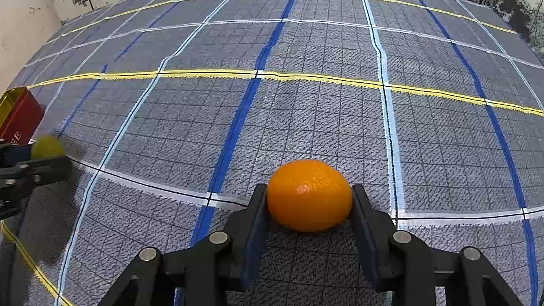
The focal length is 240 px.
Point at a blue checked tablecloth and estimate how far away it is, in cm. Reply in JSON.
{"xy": [321, 99], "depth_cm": 17.5}
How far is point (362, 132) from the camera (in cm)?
15.5
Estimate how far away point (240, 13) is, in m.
0.277
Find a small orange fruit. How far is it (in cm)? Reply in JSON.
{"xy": [309, 195], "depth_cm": 9.7}
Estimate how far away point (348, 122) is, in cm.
16.1
